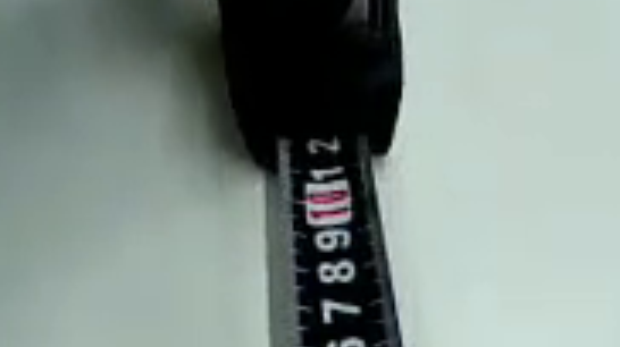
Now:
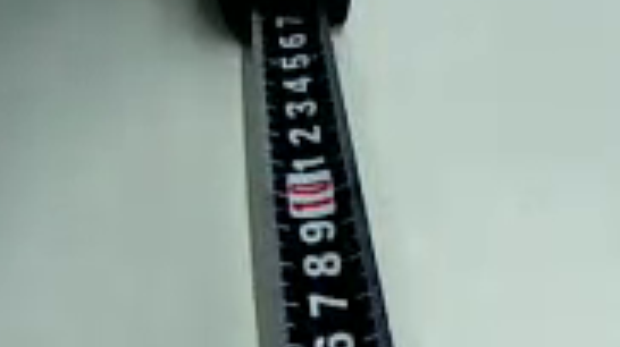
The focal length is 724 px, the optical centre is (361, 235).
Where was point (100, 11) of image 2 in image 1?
[107, 102]
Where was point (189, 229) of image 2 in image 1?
out of view
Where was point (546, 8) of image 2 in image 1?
out of view
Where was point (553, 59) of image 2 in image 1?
out of view
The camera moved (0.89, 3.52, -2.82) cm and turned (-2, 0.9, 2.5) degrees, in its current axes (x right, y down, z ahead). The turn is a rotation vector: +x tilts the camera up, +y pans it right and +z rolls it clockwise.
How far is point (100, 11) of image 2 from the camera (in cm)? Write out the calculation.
Match in image 1: (107, 102)
Lens distortion: too large to triangulate
Depth by eye ~ 24.1 cm
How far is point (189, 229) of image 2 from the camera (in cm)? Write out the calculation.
Match in image 1: out of view, so can't triangulate
Depth by eye ~ 17.9 cm
